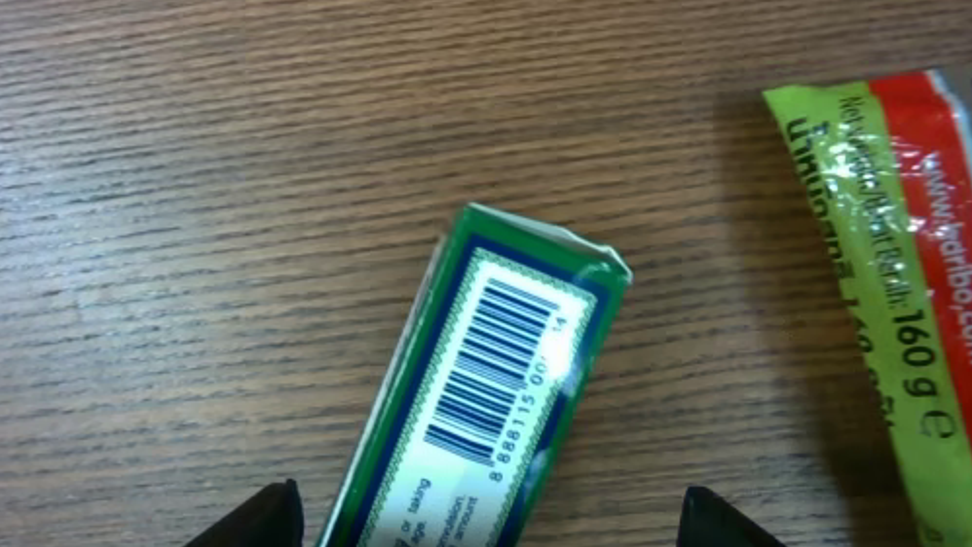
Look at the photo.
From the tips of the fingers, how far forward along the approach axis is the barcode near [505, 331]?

0.009 m

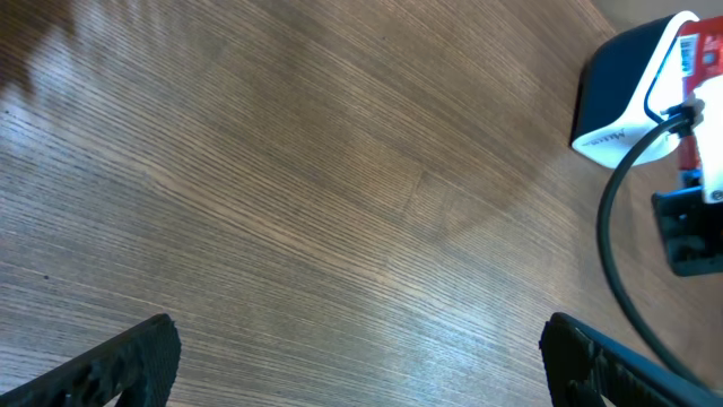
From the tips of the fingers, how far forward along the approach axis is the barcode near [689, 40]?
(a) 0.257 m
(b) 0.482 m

a

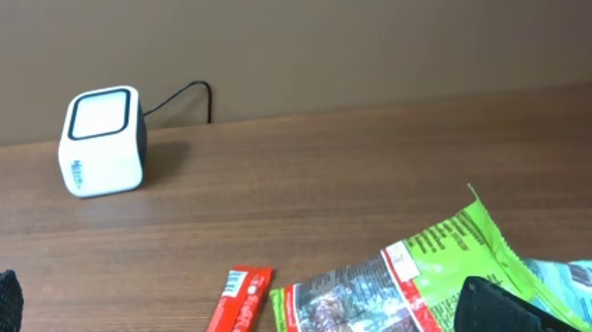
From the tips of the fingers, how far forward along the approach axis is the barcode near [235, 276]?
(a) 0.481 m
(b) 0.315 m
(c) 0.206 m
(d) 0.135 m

c

